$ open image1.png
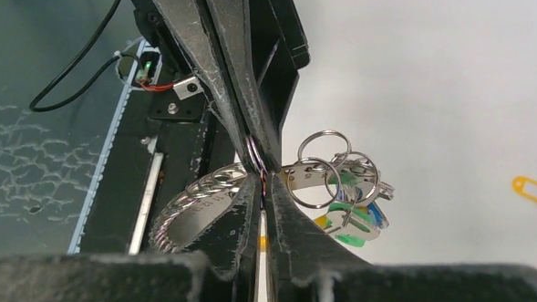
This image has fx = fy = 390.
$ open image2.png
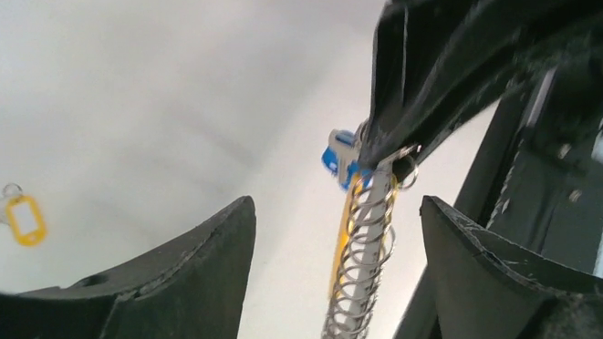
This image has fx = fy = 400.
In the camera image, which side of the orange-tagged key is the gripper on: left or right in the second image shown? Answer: right
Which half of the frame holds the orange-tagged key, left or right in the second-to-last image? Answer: right
